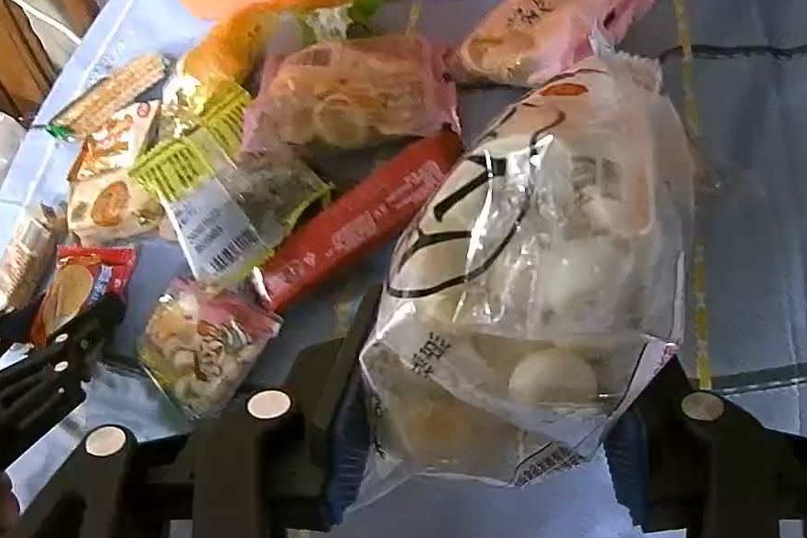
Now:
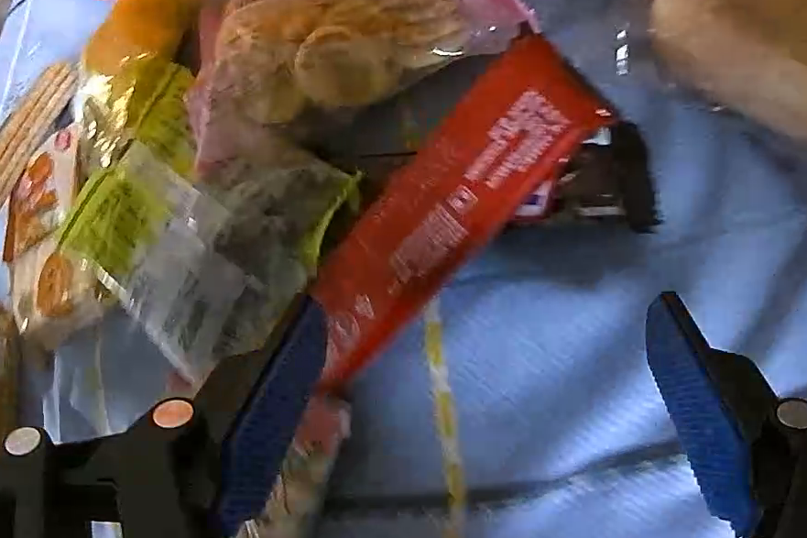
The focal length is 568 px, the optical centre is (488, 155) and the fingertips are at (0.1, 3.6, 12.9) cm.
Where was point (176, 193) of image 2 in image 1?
[221, 164]
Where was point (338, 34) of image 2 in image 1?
[343, 101]
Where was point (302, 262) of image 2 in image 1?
[283, 226]
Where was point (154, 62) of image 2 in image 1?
[228, 82]
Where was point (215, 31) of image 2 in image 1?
[273, 76]
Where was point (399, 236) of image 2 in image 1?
[341, 224]
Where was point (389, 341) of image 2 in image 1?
[318, 284]
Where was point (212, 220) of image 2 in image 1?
[239, 185]
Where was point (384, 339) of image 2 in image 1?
[315, 282]
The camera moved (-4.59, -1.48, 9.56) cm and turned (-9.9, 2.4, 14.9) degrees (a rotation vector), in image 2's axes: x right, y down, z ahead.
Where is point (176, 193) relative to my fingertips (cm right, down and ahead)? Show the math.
Match in image 1: (221, 164)
Lens distortion: too large to triangulate
Depth ≈ 14.3 cm
Right of the camera ≈ -8.8 cm
Down from the camera ≈ 1.1 cm
Offset = (right, down, depth) - fingertips = (-8.8, 1.1, 14.3) - (0.1, 3.6, 12.9) = (-8.9, -2.5, 1.4) cm
Between the fingers? no
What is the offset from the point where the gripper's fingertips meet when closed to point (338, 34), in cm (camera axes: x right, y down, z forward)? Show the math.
Match in image 1: (343, 101)
Lens distortion: small
Corrected for the turn = (343, 101) rotated by (9.9, -2.4, -14.9) degrees = (291, 44)
Parallax in x = 291 - 338 = -47 px
Pixels from centre = 291 - 488 = -197 px
Depth = (focal length * move right - pixels from centre * move ahead) / parallax = (568 * (-4.59) - (-197) * 9.56) / (-47) = (-2607.12 - (-1883.32)) / (-47) = -723.8 / (-47) = 15.4 cm
Right of the camera ≈ -4.3 cm
Down from the camera ≈ -3.5 cm
Offset = (right, down, depth) - fingertips = (-4.3, -3.5, 15.4) - (0.1, 3.6, 12.9) = (-4.4, -7.1, 2.5) cm
Between the fingers? no
